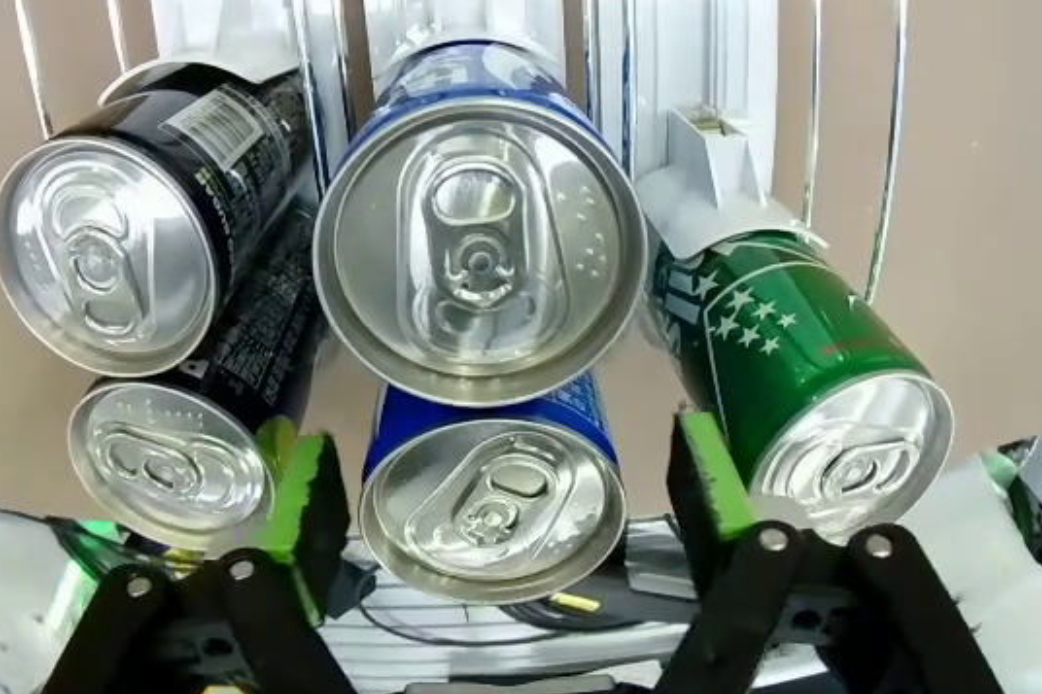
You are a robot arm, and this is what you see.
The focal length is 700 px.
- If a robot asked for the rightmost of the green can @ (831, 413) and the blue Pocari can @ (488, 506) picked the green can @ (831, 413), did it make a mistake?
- No.
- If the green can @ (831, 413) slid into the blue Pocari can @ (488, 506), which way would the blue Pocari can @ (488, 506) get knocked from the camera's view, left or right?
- Left.
